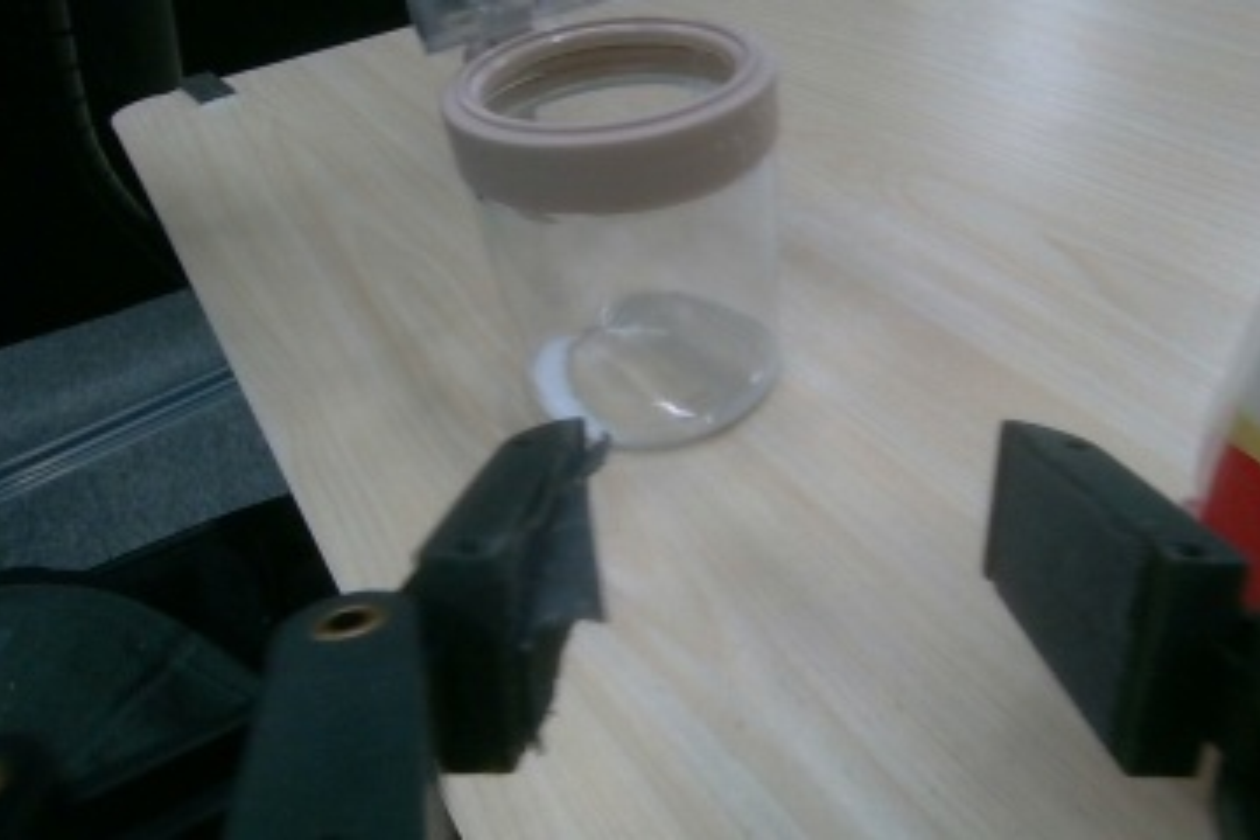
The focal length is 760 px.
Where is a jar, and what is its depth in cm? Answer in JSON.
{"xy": [610, 197], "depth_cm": 16.2}
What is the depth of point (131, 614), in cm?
28.0
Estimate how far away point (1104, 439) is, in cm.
20.9
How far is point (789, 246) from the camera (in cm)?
28.9
